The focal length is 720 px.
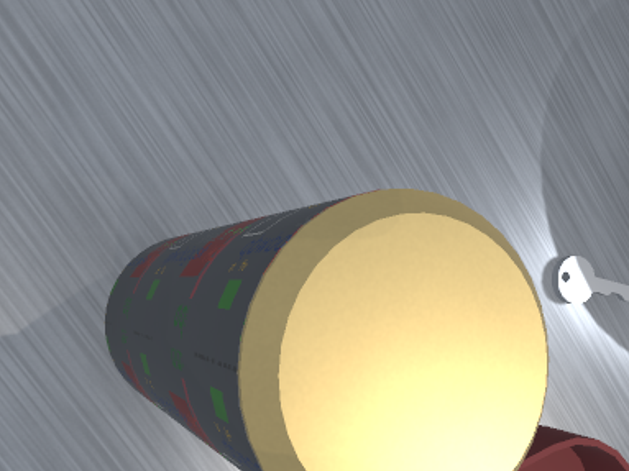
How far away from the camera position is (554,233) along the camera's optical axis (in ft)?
0.945

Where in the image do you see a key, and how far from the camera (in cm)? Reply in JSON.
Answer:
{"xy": [585, 283], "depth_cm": 28.8}

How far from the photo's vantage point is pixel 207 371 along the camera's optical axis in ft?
0.362

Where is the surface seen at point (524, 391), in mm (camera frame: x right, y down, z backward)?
(32, 24, -111)

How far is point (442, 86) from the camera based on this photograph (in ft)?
0.885

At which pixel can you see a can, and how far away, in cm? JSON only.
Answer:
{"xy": [345, 356], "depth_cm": 9.8}

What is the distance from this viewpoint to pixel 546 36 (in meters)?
0.292

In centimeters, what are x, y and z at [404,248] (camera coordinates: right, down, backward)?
(1.3, 0.2, -10.3)

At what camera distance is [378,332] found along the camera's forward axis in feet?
0.331

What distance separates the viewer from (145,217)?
222 millimetres

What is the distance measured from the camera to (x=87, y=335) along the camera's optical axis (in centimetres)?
21.3

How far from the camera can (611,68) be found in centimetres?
30.5
